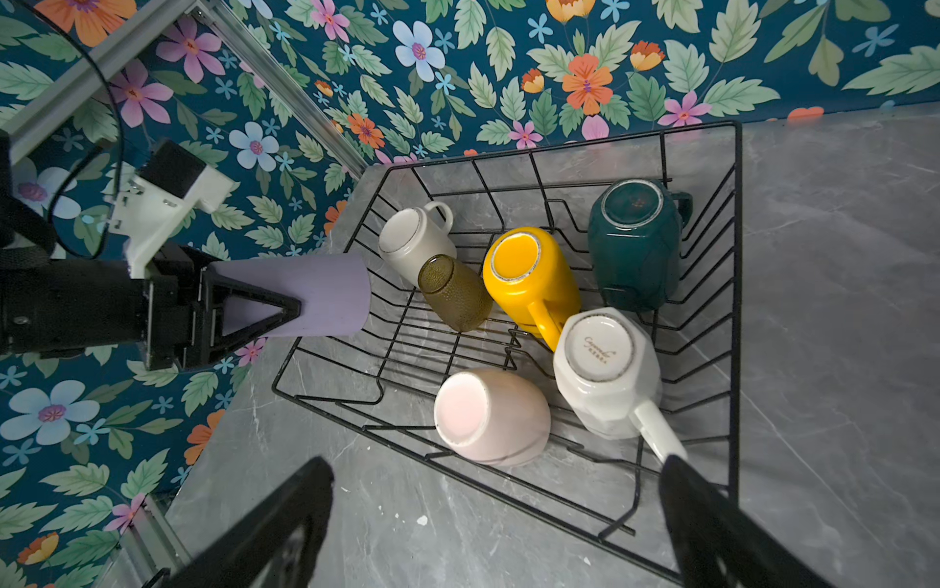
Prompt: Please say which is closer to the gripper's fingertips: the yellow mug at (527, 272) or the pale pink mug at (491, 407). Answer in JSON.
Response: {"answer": "pale pink mug"}

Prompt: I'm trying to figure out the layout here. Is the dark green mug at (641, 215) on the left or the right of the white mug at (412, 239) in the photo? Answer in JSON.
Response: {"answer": "right"}

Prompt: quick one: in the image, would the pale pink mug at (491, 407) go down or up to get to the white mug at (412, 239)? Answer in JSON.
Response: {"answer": "up"}

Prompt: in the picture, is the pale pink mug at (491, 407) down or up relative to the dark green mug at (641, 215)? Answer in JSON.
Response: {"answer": "down"}

